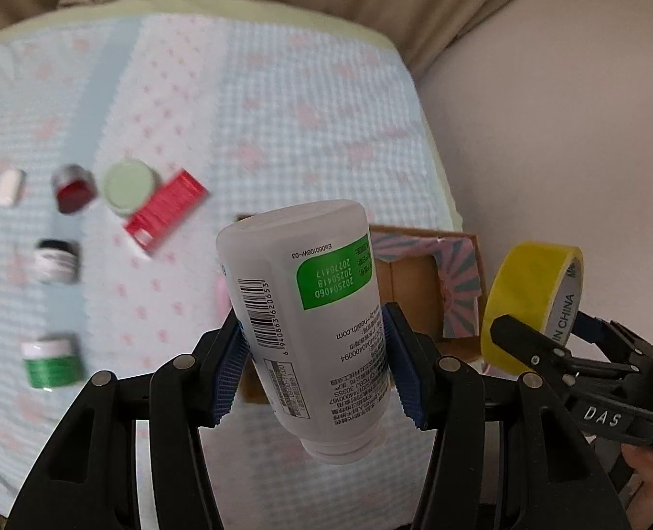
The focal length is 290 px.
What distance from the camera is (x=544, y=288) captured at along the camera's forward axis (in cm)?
11.5

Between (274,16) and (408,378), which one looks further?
(274,16)

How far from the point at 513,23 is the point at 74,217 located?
0.945 metres

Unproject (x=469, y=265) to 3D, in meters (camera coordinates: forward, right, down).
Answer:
(0.367, 0.195, 0.004)

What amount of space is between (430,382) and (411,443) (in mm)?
413

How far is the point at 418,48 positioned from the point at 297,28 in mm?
391

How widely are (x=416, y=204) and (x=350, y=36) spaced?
448 mm

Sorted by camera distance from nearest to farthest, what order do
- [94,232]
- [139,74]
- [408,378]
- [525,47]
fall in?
[408,378] < [94,232] < [139,74] < [525,47]

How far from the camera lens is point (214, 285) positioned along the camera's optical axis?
34.9cm

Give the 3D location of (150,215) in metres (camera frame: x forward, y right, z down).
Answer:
(0.297, -0.207, -0.054)

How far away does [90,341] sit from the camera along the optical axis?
0.271m

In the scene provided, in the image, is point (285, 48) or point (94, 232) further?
point (285, 48)

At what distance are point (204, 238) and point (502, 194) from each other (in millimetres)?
608

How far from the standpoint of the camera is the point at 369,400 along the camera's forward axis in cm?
9.8

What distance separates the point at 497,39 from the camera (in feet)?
1.521

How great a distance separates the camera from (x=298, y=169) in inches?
16.40

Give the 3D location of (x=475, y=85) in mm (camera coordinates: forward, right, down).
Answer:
(577, 388, -446)

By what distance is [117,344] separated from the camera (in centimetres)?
28.6

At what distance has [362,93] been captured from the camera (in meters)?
0.495

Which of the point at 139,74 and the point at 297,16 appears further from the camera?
the point at 297,16

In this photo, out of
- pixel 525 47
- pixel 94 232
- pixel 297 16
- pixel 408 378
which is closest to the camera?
pixel 408 378

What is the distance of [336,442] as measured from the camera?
0.321 feet

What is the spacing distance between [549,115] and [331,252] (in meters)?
0.632
